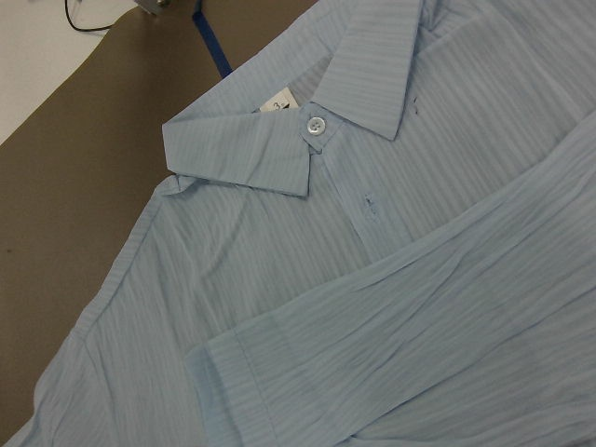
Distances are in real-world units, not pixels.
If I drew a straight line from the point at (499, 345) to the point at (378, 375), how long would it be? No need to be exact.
7 centimeters.
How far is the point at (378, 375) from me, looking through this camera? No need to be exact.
24 centimeters.
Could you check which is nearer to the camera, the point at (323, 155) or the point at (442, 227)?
The point at (442, 227).
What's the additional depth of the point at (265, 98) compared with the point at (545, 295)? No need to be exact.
10 centimeters.
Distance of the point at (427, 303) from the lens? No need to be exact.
24 centimeters.
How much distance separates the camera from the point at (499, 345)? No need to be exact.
22 centimeters.
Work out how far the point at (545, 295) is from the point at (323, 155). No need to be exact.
15 centimeters.
